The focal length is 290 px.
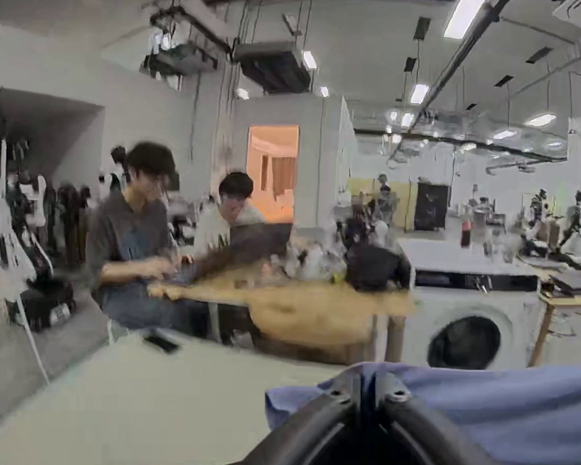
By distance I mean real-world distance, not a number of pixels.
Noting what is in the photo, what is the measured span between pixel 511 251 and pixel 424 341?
0.56 metres

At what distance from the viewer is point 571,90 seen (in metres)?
3.68

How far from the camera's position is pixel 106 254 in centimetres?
122.0

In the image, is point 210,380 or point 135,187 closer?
point 210,380

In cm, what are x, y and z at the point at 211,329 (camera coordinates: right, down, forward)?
(-41.5, 47.2, 139.8)

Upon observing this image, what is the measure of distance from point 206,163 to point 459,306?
219.06 inches

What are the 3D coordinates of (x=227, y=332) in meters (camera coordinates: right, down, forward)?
(-0.369, 0.546, 1.558)

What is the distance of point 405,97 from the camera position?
7.18m

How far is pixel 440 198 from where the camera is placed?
22.393 feet

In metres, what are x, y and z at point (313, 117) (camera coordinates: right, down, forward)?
(0.386, -2.373, 5.733)

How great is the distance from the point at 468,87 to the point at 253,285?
8982 millimetres

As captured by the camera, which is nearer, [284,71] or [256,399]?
[256,399]

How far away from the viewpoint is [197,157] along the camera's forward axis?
18.713 ft

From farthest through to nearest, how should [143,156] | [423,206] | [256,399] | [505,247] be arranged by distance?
[423,206] > [143,156] > [505,247] > [256,399]

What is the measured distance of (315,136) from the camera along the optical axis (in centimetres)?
579.1

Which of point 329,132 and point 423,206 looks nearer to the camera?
point 329,132

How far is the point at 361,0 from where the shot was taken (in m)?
4.60

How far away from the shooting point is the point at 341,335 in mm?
1314

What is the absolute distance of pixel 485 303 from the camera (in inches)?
37.09

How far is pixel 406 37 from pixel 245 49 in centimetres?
406.6

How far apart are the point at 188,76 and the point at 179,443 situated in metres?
6.47

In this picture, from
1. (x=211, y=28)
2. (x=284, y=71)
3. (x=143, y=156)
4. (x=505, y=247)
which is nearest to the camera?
(x=505, y=247)

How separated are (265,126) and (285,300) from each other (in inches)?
219.07
